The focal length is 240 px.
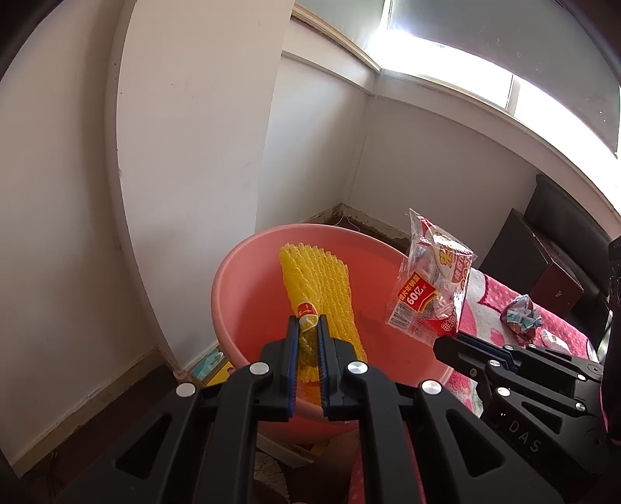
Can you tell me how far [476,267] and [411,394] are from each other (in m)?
1.47

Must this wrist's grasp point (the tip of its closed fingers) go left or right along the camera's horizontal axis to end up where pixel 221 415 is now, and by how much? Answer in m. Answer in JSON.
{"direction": "left", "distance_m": 0.025}

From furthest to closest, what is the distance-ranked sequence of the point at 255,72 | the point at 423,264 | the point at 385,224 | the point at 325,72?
1. the point at 385,224
2. the point at 325,72
3. the point at 255,72
4. the point at 423,264

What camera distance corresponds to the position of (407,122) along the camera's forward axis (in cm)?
104.6

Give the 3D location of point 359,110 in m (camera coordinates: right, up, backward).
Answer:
(0.274, 0.829, -1.092)

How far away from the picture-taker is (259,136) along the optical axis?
0.38m

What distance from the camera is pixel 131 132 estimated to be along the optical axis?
0.19m

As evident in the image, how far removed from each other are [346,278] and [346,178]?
1345mm

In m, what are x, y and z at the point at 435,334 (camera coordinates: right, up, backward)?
(0.082, -0.047, -0.135)

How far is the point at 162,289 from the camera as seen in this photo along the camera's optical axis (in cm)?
35.6

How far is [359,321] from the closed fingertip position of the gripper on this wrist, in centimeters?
20.8

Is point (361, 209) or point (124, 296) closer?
point (124, 296)

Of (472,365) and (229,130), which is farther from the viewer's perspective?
(229,130)

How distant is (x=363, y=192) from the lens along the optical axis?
1395 mm

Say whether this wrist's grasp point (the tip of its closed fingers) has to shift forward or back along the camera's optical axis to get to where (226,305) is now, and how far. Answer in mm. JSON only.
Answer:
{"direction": "forward", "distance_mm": 53}

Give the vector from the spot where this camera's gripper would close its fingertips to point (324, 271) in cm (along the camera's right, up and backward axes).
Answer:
(0.9, 3.0, -1.6)

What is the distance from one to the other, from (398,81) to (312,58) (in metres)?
0.62

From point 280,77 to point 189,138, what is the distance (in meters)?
0.51

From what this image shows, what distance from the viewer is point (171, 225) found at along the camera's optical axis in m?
0.32

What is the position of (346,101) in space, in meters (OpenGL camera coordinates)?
(0.179, 0.775, -0.952)

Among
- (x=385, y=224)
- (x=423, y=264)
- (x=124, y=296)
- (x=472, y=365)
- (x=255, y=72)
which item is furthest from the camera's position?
(x=385, y=224)

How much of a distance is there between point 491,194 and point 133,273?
147.2 cm

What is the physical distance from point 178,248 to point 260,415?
0.36 metres

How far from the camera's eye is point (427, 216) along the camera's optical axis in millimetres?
1249

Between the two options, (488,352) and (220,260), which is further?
(220,260)

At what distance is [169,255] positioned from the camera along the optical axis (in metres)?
0.34

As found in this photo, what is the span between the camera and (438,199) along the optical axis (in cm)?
116.3
